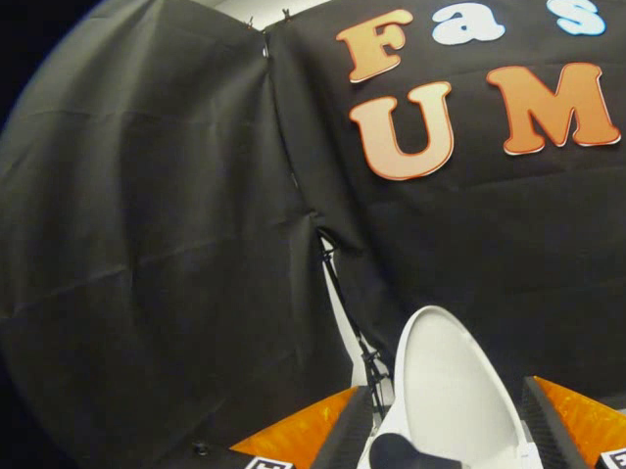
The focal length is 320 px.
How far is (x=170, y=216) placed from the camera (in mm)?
765

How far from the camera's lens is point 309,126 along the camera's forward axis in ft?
3.780

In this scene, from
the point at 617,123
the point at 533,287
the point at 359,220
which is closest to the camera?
the point at 617,123

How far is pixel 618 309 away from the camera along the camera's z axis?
71.6cm

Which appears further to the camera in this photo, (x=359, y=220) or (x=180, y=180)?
(x=359, y=220)

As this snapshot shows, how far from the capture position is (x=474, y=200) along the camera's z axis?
3.100 feet

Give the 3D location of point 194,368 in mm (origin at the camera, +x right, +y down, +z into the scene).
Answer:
(-340, 361, 725)

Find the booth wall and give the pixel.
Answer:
(130,217)

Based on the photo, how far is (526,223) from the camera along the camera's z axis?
0.865 m

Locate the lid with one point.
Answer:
[460, 405]

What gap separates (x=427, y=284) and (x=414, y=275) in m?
0.062

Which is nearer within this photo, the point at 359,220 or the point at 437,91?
the point at 437,91

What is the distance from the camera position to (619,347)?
2.380 feet

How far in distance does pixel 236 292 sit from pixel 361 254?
0.579m

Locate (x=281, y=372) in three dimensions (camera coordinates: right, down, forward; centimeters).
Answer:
(-13.6, 49.2, 95.9)

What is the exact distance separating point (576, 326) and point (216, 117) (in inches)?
58.50

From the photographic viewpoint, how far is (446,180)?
983 mm

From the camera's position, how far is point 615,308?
0.723 m

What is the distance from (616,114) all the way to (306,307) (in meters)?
1.308
